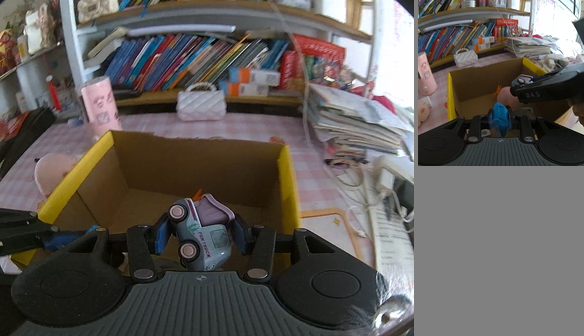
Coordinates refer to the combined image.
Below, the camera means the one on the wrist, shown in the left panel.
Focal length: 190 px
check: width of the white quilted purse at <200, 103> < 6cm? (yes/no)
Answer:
no
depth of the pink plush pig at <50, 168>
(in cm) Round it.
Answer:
28cm
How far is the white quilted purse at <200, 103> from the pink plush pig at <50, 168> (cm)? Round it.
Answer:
37cm
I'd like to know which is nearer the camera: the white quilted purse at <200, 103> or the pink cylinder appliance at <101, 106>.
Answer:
the pink cylinder appliance
